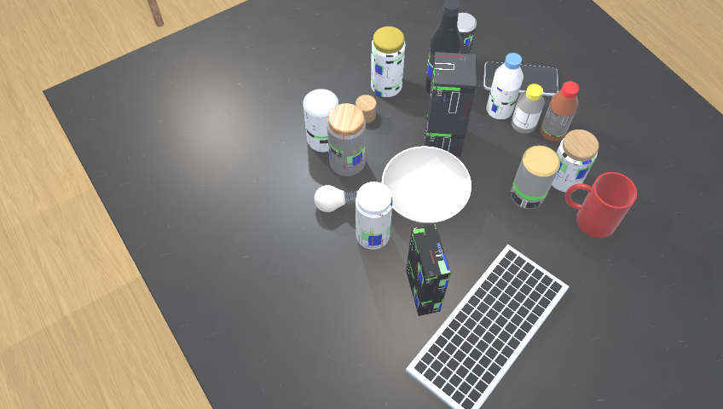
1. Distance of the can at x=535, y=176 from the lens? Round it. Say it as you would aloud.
one hundred twenty-one centimetres
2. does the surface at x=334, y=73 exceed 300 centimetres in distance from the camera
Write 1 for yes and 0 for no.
0
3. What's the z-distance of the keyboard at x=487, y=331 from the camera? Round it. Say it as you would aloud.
one hundred seventeen centimetres
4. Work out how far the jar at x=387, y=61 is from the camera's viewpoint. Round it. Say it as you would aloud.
one hundred thirty-four centimetres
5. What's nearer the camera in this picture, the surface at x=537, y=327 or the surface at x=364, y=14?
the surface at x=537, y=327
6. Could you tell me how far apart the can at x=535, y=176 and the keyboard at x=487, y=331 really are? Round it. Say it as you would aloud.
twenty-eight centimetres
